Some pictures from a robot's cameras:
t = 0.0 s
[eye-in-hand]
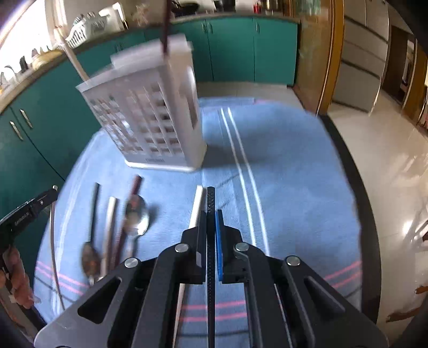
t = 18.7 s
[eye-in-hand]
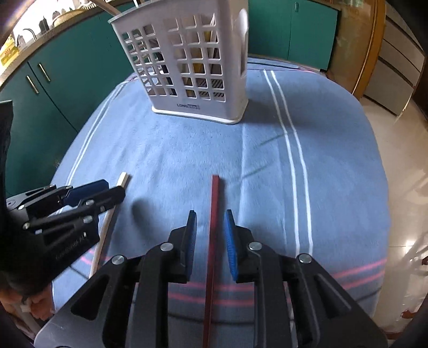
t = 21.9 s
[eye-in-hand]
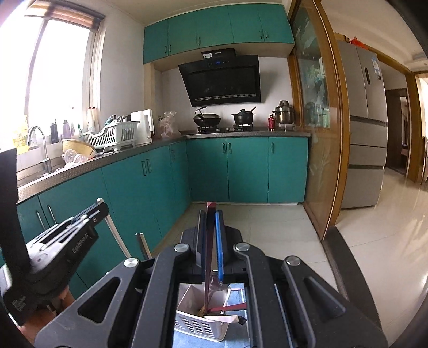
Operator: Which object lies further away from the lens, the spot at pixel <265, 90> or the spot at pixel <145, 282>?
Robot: The spot at pixel <265, 90>
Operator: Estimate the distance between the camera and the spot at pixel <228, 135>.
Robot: 1610 mm
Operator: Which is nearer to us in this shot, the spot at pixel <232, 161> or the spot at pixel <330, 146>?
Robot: The spot at pixel <330, 146>
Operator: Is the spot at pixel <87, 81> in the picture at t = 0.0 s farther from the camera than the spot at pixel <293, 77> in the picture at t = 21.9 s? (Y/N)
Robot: N
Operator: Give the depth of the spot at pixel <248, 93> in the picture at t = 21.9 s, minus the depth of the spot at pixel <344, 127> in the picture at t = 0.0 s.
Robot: 782 mm
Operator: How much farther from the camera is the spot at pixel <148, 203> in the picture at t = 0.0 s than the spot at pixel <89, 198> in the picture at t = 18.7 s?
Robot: 104 mm
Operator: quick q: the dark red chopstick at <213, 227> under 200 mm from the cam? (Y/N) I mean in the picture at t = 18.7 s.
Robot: Y
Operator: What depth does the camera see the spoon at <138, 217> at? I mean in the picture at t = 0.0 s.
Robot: 191 mm
